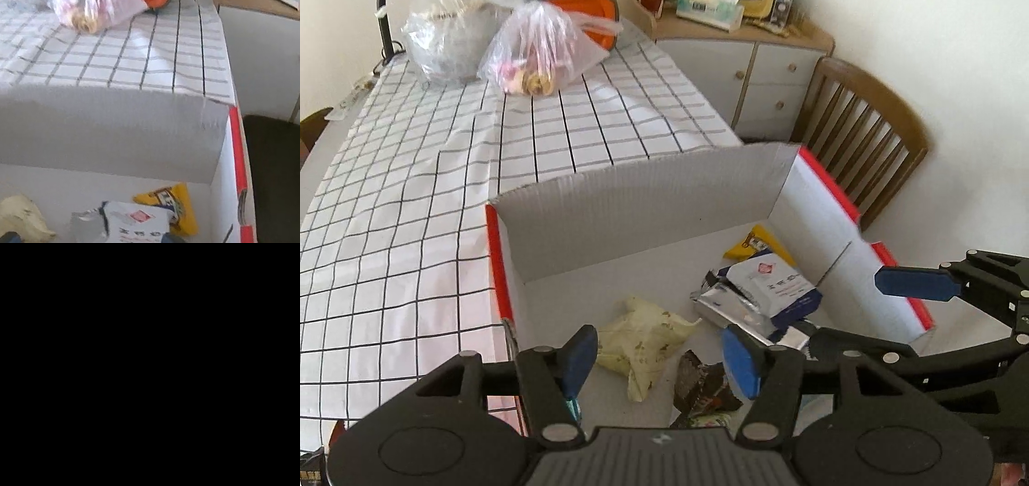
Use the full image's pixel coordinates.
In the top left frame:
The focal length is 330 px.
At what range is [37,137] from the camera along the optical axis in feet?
1.065

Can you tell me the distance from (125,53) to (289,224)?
0.508 meters

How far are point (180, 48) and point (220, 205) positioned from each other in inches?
14.65

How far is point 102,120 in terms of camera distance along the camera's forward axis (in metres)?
0.306

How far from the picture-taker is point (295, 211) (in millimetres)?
701

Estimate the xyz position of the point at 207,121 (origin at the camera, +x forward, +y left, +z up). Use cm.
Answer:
(29.6, -5.2, 0.0)

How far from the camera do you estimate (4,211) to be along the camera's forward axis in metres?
0.257

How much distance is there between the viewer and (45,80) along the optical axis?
48.9 cm

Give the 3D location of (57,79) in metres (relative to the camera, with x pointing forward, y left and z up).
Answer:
(0.493, 0.141, 0.067)

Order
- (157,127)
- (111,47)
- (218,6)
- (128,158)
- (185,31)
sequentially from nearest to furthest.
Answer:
(157,127) < (128,158) < (111,47) < (185,31) < (218,6)

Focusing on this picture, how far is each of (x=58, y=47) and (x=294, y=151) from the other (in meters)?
0.667

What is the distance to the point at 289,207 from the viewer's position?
709mm

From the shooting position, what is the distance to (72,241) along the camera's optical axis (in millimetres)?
286

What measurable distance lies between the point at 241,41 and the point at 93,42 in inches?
15.81

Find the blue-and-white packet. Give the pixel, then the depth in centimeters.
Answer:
(135, 235), 24.2 centimeters

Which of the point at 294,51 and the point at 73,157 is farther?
the point at 294,51

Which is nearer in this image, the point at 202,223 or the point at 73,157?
the point at 202,223

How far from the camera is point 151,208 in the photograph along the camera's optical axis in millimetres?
276
